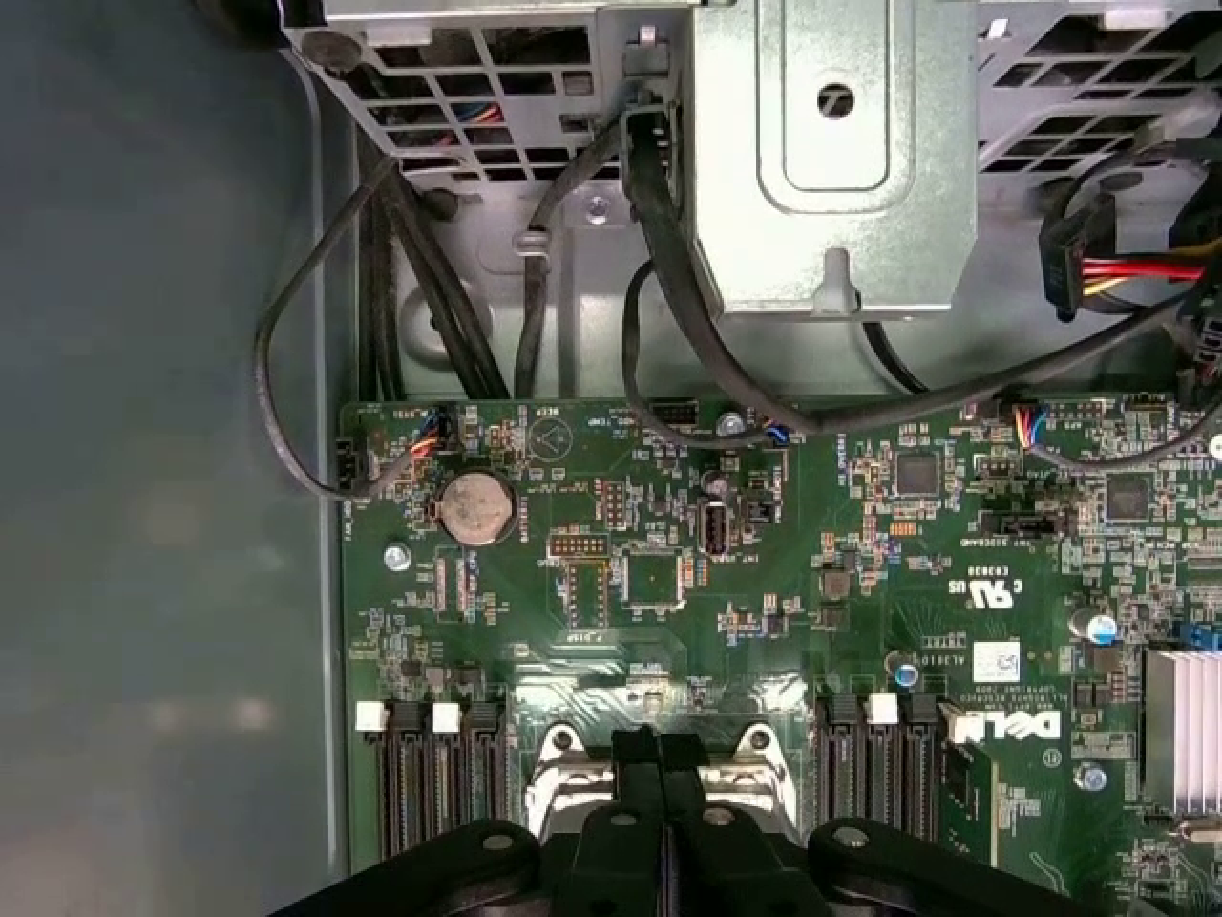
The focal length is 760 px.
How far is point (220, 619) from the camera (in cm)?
15.9
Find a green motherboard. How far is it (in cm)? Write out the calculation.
Pixel: (579, 572)
Opposite edges: (347, 654), (1147, 658)
Apparent size = √((1147 - 347)² + (658 - 654)²) = 800 px
Physical size ≈ 22.6 cm
Distance from the camera = focal length · physical size / apparent size = 760 · 22.6 / 800 = 21.5 cm
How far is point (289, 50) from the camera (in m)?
0.189
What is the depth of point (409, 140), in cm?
18.5
